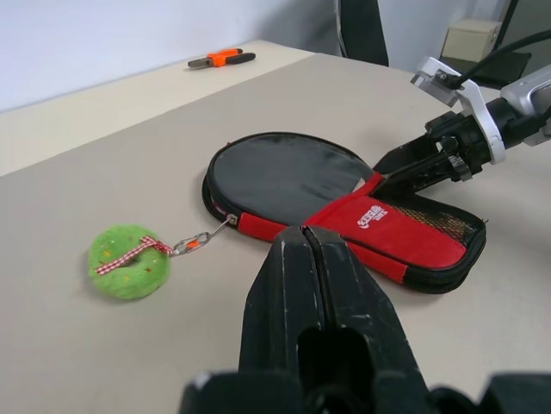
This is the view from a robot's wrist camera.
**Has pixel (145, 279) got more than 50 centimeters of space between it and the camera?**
No

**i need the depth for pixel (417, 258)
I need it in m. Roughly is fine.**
About 0.26 meters

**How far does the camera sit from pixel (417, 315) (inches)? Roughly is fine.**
About 10 inches

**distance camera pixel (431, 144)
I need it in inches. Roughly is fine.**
About 13 inches

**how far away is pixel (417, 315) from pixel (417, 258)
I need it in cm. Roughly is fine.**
About 4 centimeters

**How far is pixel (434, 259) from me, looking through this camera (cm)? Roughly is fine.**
About 26 centimeters

